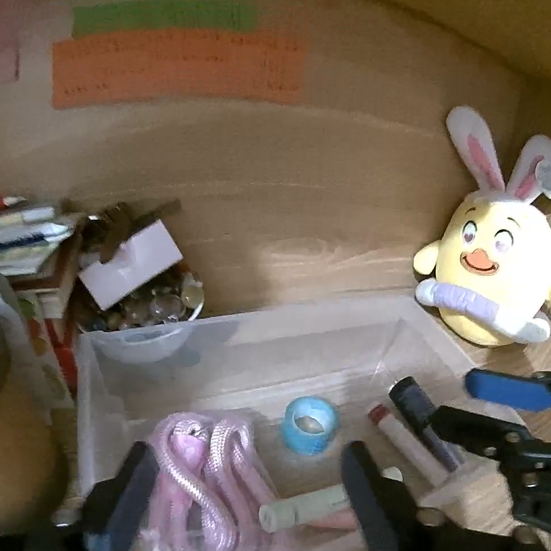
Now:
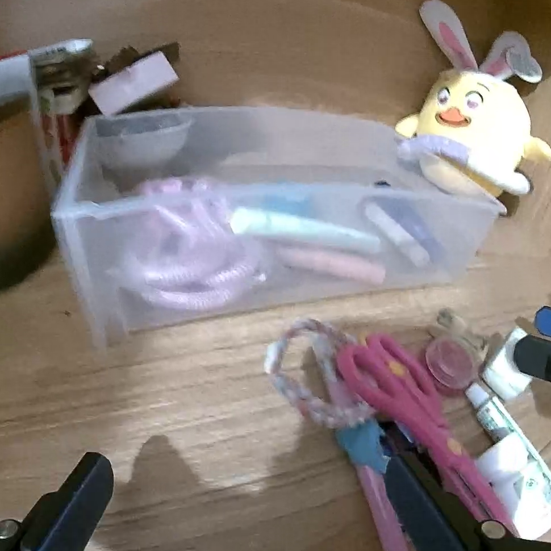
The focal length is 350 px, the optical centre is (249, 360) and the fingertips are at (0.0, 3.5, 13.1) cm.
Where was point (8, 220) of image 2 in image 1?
[21, 492]
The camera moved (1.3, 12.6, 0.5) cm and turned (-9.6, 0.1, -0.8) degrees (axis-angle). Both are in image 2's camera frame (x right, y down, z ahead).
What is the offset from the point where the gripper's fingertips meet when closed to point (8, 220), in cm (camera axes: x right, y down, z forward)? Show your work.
Match in image 1: (21, 492)
Lens distortion: too large to triangulate
Estimated depth ≈ 15.7 cm
Right of the camera ≈ -14.1 cm
Down from the camera ≈ -8.2 cm
From the fingertips = (right, down, depth) − fingertips = (-14.1, -8.2, 15.7) − (0.0, 3.5, 13.1) = (-14.1, -11.7, 2.6) cm
Would closing now pinch that exact spot? no
